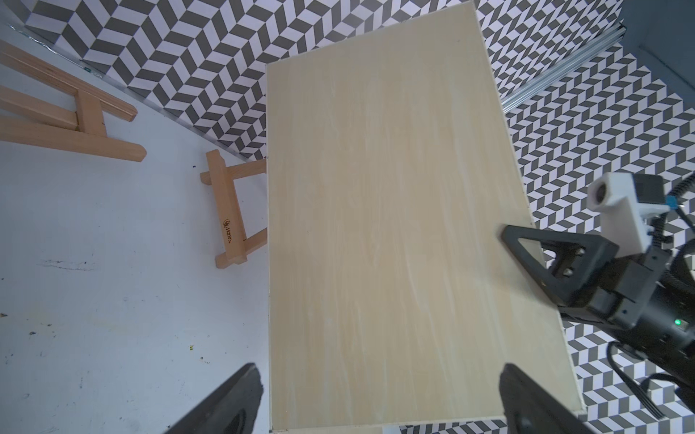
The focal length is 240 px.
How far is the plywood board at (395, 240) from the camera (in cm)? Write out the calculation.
Physical size ~ 29.0 cm
Opposite edges: (269, 275), (527, 205)
Apparent size = sqrt((527 - 269)**2 + (275 - 205)**2) = 267 px
Depth = focal length * physical size / apparent size = 240 * 29.0 / 267 = 26.1 cm
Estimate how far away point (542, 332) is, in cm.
22.4
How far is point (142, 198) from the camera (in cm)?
35.6
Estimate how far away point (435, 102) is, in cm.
29.7
